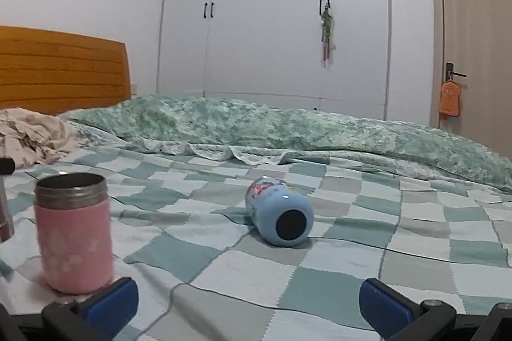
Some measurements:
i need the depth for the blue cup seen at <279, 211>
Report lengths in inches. approximately 18 inches
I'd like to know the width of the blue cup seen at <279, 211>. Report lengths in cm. approximately 8 centimeters
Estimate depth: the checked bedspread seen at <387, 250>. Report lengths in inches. approximately 18 inches
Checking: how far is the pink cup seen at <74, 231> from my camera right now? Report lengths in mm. approximately 288 millimeters
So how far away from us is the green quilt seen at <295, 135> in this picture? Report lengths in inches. approximately 42 inches
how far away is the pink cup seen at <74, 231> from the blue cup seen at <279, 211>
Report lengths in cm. approximately 26 centimeters
